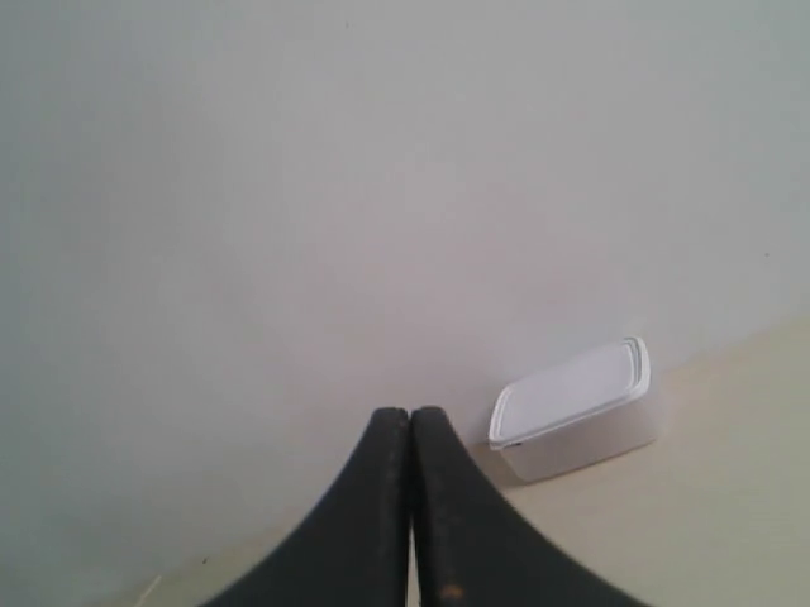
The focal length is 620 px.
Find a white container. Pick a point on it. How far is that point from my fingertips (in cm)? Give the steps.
Where the fingertips would meet: pixel (411, 455), depth ≈ 12.0 cm
White container: pixel (586, 410), depth ≈ 63.9 cm
Ahead = object depth - fingertip depth = 63.9 - 12.0 = 51.9 cm
Right of the fingertips ≈ 18.6 cm
Down from the fingertips ≈ 9.9 cm
Distance = sqrt(ahead^2 + right^2 + down^2) = sqrt(51.9^2 + 18.6^2 + 9.9^2) = 56.0 cm
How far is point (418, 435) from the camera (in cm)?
10.2
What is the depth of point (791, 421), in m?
0.54
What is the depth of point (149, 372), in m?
0.92
